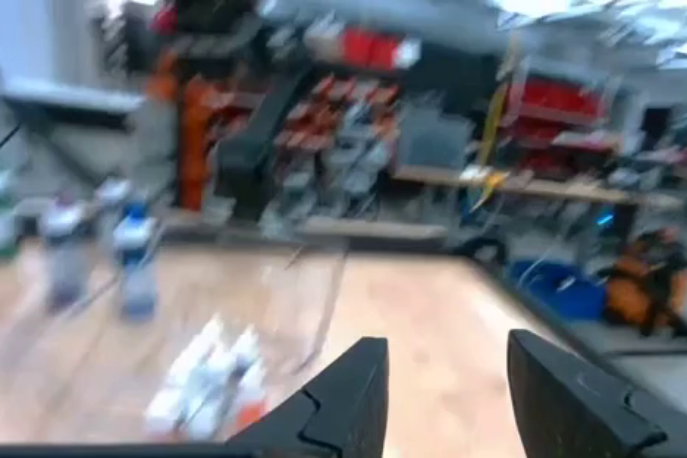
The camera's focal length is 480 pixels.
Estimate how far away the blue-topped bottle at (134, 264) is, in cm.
47.2
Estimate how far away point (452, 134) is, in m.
2.342
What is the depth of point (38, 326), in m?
0.432
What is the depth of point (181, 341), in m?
0.446
